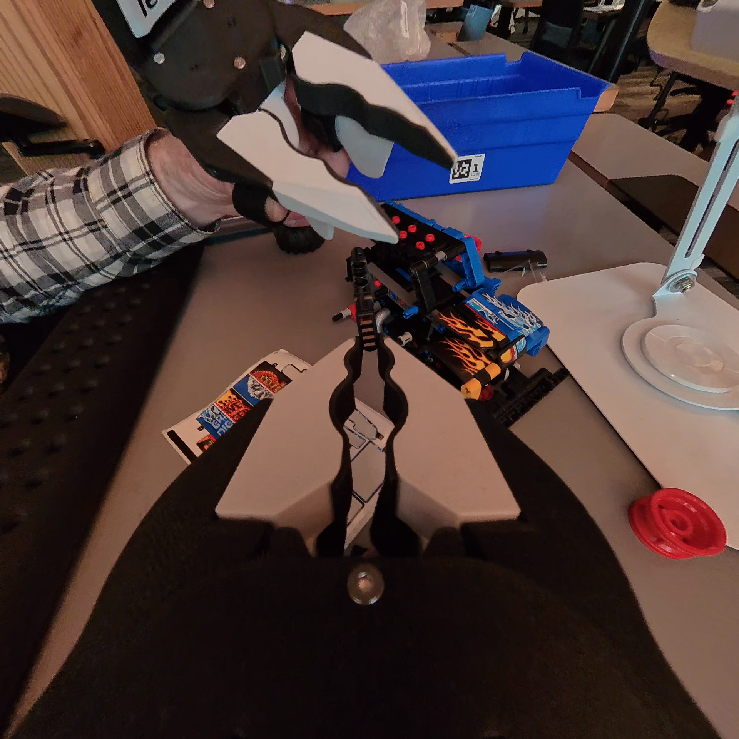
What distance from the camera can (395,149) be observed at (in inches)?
14.19

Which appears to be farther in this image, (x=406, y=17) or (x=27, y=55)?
(x=406, y=17)

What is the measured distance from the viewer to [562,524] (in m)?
0.062

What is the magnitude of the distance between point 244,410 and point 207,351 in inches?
2.98

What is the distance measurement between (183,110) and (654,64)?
4379 millimetres

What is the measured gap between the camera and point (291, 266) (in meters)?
0.335

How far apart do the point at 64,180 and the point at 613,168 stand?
0.643 m

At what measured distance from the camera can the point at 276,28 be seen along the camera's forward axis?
0.160 metres

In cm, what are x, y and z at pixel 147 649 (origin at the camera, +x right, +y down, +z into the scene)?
(-3.0, 3.8, 4.2)

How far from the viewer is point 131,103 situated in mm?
541

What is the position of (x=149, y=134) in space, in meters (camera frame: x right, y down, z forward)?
(-0.168, -0.179, 0.236)

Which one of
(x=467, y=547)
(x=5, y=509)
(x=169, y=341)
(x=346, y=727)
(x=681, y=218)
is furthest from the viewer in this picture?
(x=681, y=218)

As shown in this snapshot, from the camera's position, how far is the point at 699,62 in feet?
0.542

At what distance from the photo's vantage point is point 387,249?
206 mm

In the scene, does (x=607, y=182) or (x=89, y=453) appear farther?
(x=607, y=182)

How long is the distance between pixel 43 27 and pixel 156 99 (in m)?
0.495

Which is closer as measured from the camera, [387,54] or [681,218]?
[681,218]

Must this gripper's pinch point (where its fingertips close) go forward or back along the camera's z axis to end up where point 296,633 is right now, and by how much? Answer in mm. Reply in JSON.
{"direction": "back", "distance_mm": 108}

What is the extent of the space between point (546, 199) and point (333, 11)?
5.073 feet

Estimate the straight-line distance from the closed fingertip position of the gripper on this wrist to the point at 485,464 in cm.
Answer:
9.1

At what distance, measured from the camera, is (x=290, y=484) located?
0.069 metres

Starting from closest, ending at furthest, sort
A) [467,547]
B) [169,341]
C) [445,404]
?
[467,547]
[445,404]
[169,341]

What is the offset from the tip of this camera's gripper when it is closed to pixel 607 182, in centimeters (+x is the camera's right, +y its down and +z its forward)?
(32.6, -24.2, 27.3)

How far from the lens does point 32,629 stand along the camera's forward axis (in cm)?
14.8

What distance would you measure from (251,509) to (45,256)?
34.3 centimetres

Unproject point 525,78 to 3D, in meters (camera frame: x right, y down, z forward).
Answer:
(0.234, -0.437, 0.465)

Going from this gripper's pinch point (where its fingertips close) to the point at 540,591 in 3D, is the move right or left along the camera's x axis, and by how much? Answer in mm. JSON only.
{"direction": "right", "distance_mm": 27}
